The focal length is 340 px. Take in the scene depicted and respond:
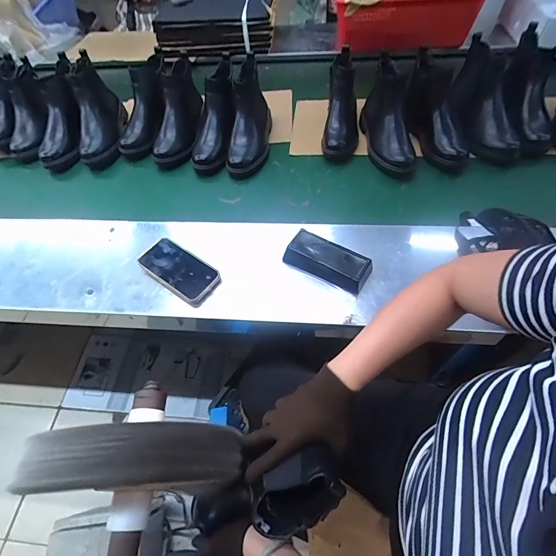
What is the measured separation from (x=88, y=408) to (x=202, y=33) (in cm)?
133.2

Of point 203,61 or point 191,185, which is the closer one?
point 191,185

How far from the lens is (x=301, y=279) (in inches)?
26.84

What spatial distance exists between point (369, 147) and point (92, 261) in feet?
2.229

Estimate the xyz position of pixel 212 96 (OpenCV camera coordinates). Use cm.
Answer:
(-15.6, -43.3, 82.0)

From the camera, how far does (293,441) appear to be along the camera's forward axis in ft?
1.363

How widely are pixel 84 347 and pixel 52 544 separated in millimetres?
795

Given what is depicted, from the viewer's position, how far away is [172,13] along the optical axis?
3.445 feet

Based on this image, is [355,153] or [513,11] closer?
[355,153]

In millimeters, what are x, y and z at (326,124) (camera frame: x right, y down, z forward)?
(116, -365, 814)

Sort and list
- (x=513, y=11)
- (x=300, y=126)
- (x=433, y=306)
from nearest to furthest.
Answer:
(x=433, y=306), (x=300, y=126), (x=513, y=11)

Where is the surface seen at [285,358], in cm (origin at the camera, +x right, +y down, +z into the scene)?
(2.7, 26.8, 114.9)

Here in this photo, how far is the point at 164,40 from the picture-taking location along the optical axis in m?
1.073

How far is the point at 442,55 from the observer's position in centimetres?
106.2

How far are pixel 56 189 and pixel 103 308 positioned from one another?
1.552 ft

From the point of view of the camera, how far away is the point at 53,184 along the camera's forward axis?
3.009 feet

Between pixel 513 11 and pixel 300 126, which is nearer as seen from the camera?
pixel 300 126

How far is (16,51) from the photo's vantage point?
1186 millimetres

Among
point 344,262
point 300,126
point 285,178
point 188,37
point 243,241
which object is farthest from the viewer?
point 188,37

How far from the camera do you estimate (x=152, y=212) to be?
34.91 inches

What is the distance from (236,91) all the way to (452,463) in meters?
0.829

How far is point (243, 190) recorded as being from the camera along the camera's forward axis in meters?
0.820

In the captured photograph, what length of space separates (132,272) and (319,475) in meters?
0.510
